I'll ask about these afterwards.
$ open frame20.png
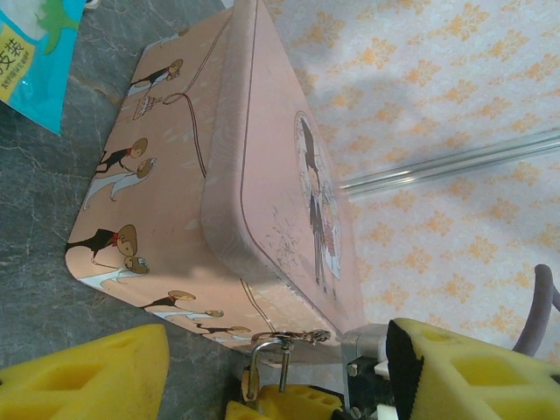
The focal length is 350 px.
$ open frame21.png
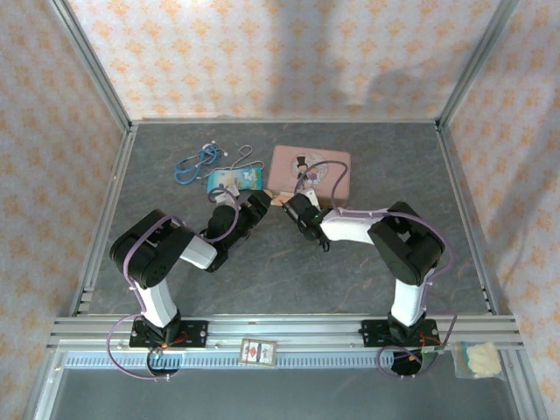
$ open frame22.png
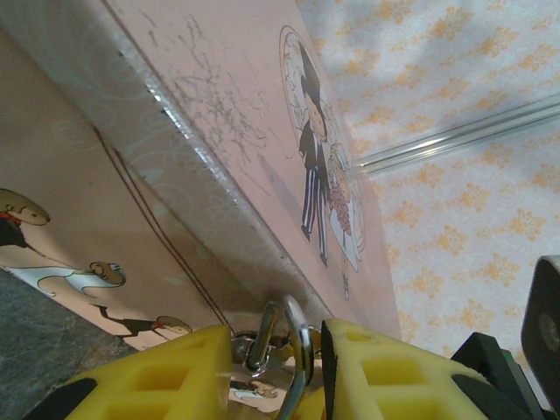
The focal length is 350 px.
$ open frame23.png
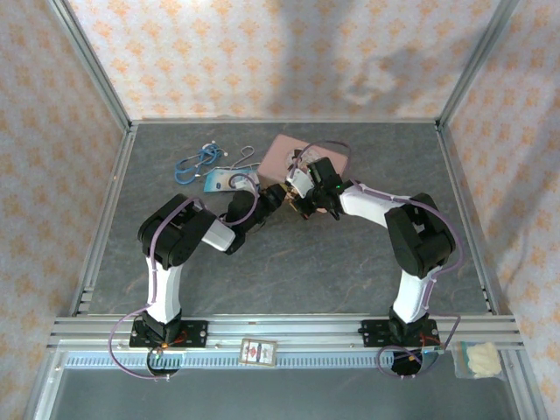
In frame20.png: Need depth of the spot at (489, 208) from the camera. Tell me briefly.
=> Close to 718 mm.
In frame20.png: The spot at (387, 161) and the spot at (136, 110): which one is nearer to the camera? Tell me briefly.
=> The spot at (136, 110).
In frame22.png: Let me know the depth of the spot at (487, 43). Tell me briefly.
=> About 504 mm.
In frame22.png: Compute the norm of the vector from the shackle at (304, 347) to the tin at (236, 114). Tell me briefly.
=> Estimated: 59 mm.
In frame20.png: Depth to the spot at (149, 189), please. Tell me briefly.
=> About 141 mm from the camera.
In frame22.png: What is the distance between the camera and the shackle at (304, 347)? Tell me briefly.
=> Maybe 84 mm.
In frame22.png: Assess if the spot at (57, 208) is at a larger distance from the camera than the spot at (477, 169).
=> no
